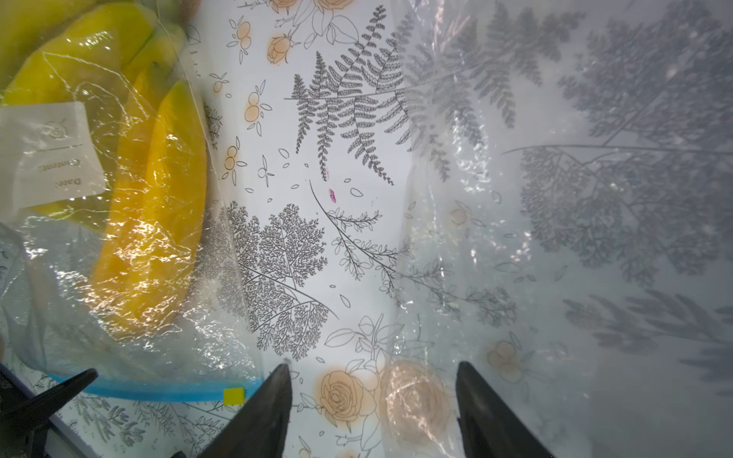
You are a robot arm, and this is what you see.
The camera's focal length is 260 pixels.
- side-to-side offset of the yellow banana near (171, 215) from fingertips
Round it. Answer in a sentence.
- Measured sideways from the fingers, the position of the yellow banana near (171, 215) is 13 centimetres to the left.
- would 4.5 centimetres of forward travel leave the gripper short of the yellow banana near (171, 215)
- yes
